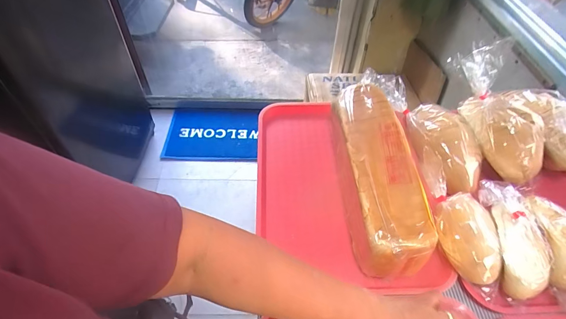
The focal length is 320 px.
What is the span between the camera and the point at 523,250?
442 mm

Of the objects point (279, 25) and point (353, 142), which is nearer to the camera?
point (353, 142)

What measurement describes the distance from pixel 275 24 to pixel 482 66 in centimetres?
212.4

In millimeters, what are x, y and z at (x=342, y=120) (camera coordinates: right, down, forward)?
(102, -67, 553)

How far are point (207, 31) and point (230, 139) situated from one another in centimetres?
128.6

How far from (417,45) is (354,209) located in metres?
0.934

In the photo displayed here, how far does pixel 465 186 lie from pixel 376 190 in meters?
0.191

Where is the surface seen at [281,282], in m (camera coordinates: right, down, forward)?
(-0.002, 0.123, 0.321)

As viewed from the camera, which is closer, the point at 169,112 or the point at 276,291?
the point at 276,291

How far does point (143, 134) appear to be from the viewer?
64.78 inches

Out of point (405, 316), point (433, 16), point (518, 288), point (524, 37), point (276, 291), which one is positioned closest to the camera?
point (276, 291)

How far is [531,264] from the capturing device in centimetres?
43.0

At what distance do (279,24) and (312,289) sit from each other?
241.8cm

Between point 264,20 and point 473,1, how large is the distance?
5.906 feet

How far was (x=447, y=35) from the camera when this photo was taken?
1.011m

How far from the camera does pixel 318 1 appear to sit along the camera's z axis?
92.03 inches

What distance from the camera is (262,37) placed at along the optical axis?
94.77 inches

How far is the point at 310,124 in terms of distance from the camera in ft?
2.221

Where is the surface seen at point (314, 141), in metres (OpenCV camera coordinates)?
(0.064, -0.036, 0.654)

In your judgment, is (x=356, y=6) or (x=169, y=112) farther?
(x=169, y=112)

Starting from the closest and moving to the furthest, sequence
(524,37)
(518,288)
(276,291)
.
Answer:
(276,291)
(518,288)
(524,37)

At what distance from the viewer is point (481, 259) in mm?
435

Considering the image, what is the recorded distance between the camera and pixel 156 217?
249mm
